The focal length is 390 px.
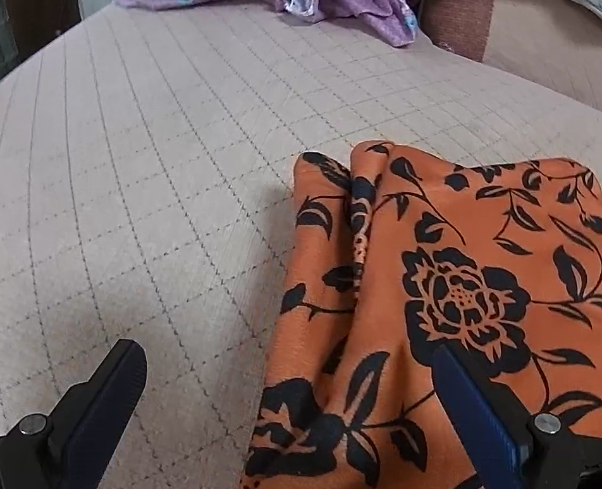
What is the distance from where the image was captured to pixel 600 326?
0.151 meters

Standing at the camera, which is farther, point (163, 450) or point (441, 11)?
point (441, 11)

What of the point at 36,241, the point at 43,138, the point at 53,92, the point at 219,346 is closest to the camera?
the point at 219,346

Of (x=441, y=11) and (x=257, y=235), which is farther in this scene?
(x=441, y=11)

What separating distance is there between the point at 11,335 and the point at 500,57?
2.165 feet

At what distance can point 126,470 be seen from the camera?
5.28 inches

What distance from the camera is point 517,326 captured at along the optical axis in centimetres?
15.4

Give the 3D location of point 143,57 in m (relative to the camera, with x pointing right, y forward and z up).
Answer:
(-0.173, 0.370, 0.207)

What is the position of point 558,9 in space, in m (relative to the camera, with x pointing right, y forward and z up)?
(0.392, 0.406, 0.347)

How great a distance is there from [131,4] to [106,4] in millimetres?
563

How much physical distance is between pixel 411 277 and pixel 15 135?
0.350 metres

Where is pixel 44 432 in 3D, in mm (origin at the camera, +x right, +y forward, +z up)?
(-54, 62, -40)

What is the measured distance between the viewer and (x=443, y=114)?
1.135 ft

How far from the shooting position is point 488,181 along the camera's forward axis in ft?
0.712

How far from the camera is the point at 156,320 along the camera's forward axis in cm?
18.4

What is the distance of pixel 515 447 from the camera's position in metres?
0.064

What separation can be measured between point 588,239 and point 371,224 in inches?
5.90

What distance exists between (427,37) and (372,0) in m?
0.133

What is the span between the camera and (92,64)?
14.30 inches

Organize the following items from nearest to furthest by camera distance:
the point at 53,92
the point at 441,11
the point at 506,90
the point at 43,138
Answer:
the point at 43,138, the point at 53,92, the point at 506,90, the point at 441,11

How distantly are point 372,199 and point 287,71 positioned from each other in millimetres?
249

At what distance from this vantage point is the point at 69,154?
0.861ft

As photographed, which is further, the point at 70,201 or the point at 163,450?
the point at 70,201
